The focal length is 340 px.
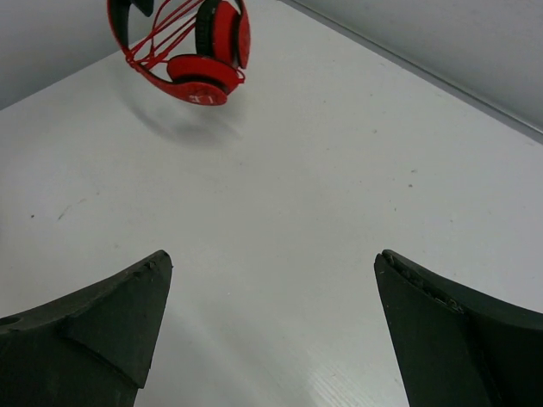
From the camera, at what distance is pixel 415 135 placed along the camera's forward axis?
1.701 feet

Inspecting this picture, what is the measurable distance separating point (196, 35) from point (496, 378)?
0.41 m

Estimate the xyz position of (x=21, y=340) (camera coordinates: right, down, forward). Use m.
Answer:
(-0.046, 0.025, 0.062)

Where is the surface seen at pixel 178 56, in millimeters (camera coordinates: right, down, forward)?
(-107, -169, 390)

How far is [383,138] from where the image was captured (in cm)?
51.7

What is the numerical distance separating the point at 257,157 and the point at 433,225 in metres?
0.26

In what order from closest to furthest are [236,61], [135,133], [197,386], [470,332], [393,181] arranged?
[470,332] < [197,386] < [236,61] < [393,181] < [135,133]

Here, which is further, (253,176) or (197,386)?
(253,176)

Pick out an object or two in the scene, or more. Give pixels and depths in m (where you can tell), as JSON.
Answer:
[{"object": "thin red cable", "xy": [160, 56]}, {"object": "ear cups", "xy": [223, 32], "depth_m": 0.395}]

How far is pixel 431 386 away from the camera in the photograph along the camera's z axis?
0.315 feet

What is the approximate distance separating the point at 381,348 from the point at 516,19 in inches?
20.39

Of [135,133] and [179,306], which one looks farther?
[135,133]

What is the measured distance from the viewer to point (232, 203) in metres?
0.46

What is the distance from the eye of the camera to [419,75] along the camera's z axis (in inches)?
23.55

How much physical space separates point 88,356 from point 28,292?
410 mm

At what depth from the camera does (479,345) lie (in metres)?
0.07

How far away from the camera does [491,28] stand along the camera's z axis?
0.53 meters

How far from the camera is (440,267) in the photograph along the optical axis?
1.339 feet
